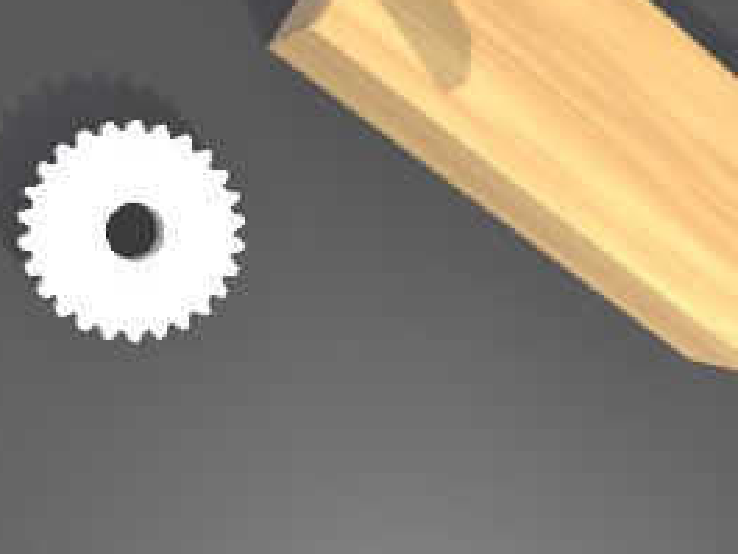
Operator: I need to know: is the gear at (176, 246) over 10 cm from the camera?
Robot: Yes
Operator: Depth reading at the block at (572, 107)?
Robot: Relative to the camera, the block at (572, 107) sits at a depth of 20.8 cm.
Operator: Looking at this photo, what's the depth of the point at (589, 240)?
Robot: The picture puts the point at (589, 240) at a depth of 21.4 cm.
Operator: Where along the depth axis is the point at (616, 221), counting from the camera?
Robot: The camera is separated from the point at (616, 221) by 21.3 cm.
